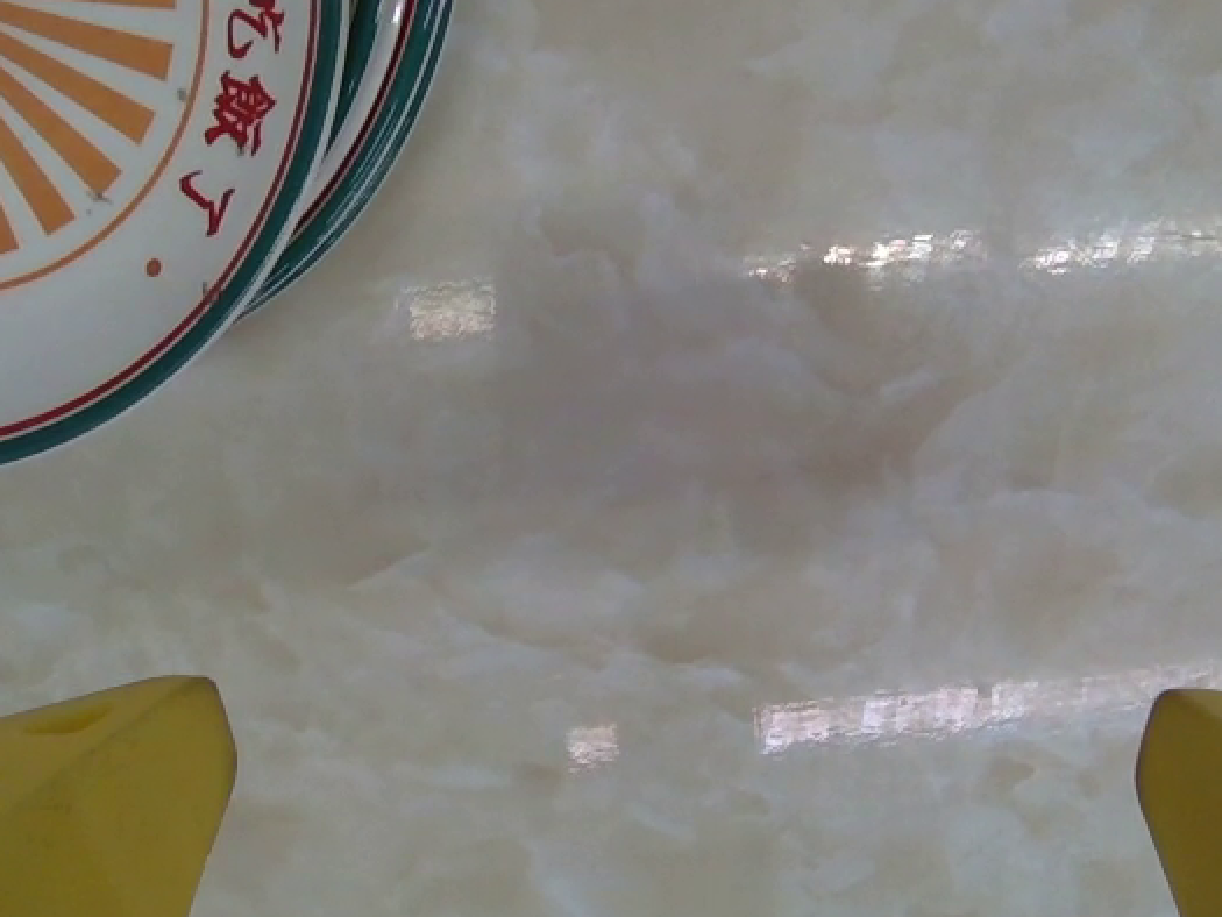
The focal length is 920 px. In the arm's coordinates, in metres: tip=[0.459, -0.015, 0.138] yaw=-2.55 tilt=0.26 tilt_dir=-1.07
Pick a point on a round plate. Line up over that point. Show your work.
Round plate: pixel (147, 15)
Spot straight below the gripper: (671, 438)
Error right in the picture: about -0.095 m
Error up in the picture: about 0.086 m
Picture right, in the arm's axes = (cos(yaw), sin(yaw)) = (cos(-2.55), sin(-2.55)) = (-0.830, -0.558)
Picture up, in the arm's axes = (-sin(yaw), cos(yaw)) = (0.558, -0.830)
Move = error right * picture right + error up * picture up = -0.095 * (-0.830, -0.558) + 0.086 * (0.558, -0.830) = (0.127, -0.018) m
New position = tip + move = (0.459, -0.015) + (0.127, -0.018) = (0.586, -0.033) m
Distance to move = sqrt(0.127^2 + (-0.018)^2) = 0.128 m
Already lined up (within 0.02 m)? 0.128 >= 0.02, so no
